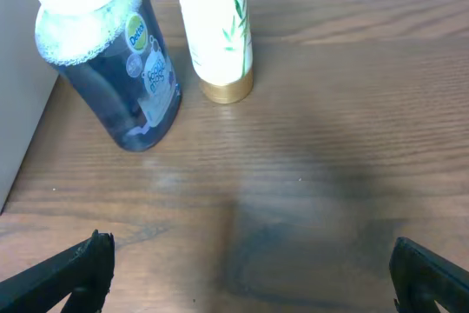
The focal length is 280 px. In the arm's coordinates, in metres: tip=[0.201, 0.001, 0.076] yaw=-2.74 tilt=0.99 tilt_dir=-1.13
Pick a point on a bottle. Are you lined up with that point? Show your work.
Bottle: pixel (100, 43)
Where the gripper would land if it went straight down: (260, 290)
Gap right in the picture ≈ -0.081 m
Gap up in the picture ≈ 0.109 m
Picture right, in the arm's axes = (cos(yaw), sin(yaw)) = (cos(-2.74), sin(-2.74)) = (-0.920, -0.391)
Picture up, in the arm's axes = (-sin(yaw), cos(yaw)) = (0.391, -0.920)
Move = gap right × picture right + gap up × picture up = -0.081 × (-0.920, -0.391) + 0.109 × (0.391, -0.920) = (0.117, -0.069) m
Target = tip + move = (0.201, 0.001) + (0.117, -0.069) = (0.318, -0.068) m
Distance to move = √(0.117² + (-0.069)²) = 0.136 m
Lined up (within 0.02 m)? 0.136 ≥ 0.02, so no
